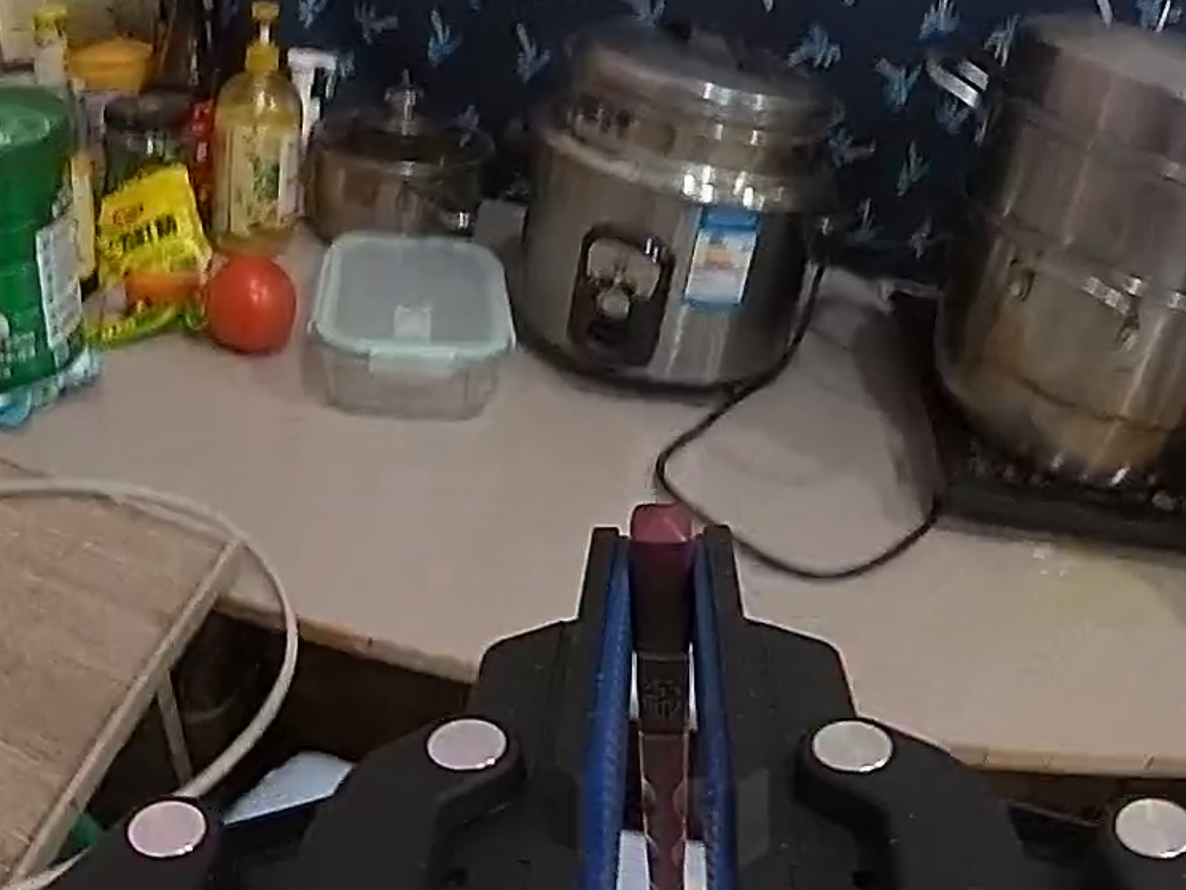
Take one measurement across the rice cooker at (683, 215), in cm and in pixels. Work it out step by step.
Physical size: about 22.9 cm
Endpoints: (529, 186), (813, 240)
Size in the image = sqrt((813 - 529)^2 + (240 - 186)^2) = 289 px
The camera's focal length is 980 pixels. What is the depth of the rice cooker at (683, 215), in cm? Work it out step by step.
Distance from the camera = focal length * physical size / size in the image = 980 * 22.9 / 289 = 77.7 cm
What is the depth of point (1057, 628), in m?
0.613
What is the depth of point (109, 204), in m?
0.748
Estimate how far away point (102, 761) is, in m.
0.356
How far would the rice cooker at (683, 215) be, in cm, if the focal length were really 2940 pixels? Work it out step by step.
Distance from the camera = focal length * physical size / size in the image = 2940 * 22.9 / 289 = 233.0 cm
